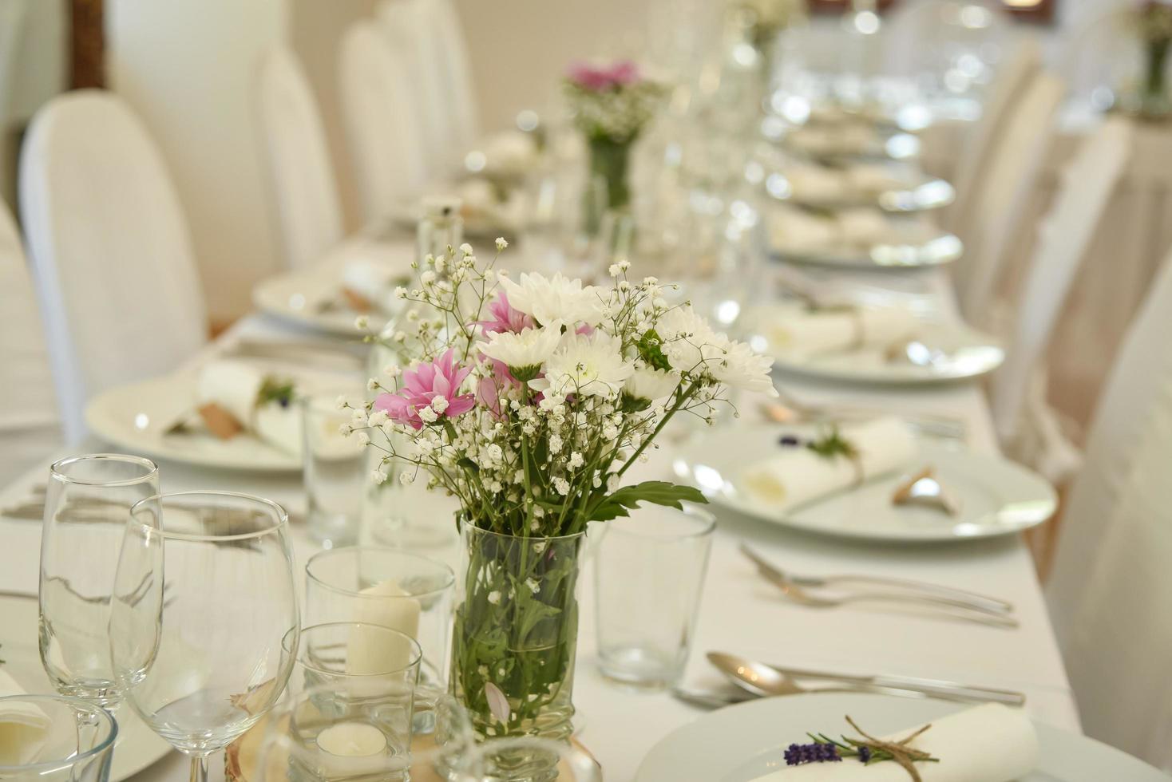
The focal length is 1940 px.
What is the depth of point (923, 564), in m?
1.400
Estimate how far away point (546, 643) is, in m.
1.043
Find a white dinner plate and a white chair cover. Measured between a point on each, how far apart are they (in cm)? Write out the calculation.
White dinner plate: at (869, 500), depth ≈ 147.5 cm
White chair cover: at (1051, 296), depth ≈ 255.6 cm
Gap across the image ≈ 44.6 cm
Depth gap = 255.6 - 147.5 = 108.1 cm
Distance = √(gap across the image² + depth gap²) = √(44.6² + 108.1²) = 116.9 cm
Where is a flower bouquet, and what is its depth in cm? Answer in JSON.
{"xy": [538, 450], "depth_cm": 102.9}
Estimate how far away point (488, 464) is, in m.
1.018
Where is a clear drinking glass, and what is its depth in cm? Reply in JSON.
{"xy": [85, 566], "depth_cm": 101.3}
